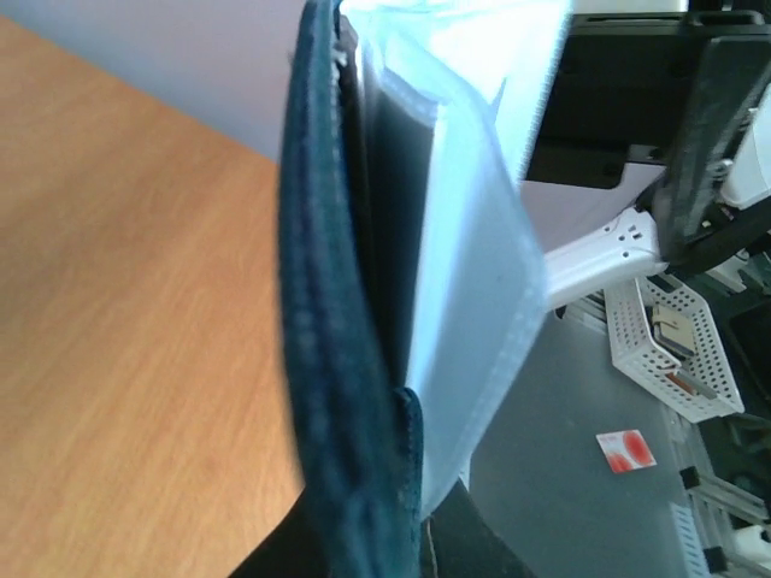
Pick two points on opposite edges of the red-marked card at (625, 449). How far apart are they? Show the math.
Real size: about 5.5 cm
Endpoints: (622, 432), (630, 469)
Apparent size = sqrt((630 - 622)^2 + (469 - 432)^2) = 38 px
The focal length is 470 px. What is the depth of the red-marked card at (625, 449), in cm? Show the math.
Depth = focal length * real size / apparent size = 470 * 5.5 / 38 = 68.0 cm
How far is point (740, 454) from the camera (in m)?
0.882
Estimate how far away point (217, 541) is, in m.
0.394
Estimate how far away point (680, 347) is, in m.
0.872
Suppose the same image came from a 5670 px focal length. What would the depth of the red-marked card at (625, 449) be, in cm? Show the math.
Depth = focal length * real size / apparent size = 5670 * 5.5 / 38 = 820.7 cm
